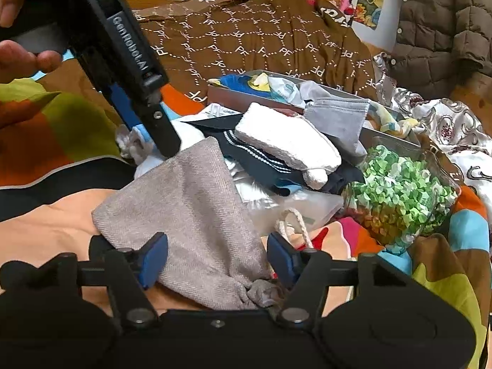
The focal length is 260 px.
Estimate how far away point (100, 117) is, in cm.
26.6
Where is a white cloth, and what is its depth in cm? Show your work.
Pixel: (292, 140)
Endpoints: (246, 111), (334, 171)
Size in the image = sqrt((334 - 246)^2 + (171 - 111)^2) = 107 px
Physical size: about 9.2 cm
Distance from the camera = focal length * physical size / size in the image = 260 * 9.2 / 107 = 22.4 cm
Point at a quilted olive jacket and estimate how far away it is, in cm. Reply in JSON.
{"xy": [428, 57], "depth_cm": 55.5}
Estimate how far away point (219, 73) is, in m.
0.525
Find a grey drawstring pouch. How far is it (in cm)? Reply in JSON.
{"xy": [188, 199], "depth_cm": 16.6}
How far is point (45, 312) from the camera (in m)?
0.048
